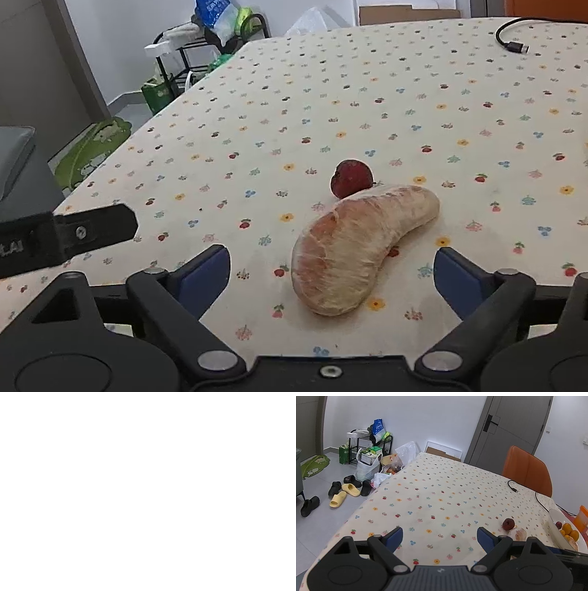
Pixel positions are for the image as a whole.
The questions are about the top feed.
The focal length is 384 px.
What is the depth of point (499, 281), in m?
0.090
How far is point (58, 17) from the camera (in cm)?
193.8
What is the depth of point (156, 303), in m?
0.073
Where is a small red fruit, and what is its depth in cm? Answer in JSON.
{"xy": [350, 178], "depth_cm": 21.2}
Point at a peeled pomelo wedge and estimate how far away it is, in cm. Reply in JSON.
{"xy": [361, 247], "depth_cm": 17.7}
